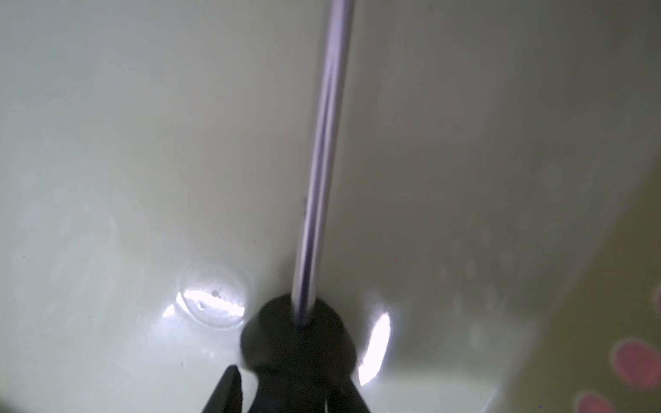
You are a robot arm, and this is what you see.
- Guess how far point (598, 250) is from the lens. Roughly is fine.
- 88 millimeters.
- Guess how far point (81, 39) is from the lens. Roughly is fine.
- 68 millimeters.
- Guess how far point (268, 181) is from the lens. Roughly is fine.
- 80 millimeters.
- Guess how far point (77, 125) is from the lens. Roughly is fine.
- 73 millimeters.
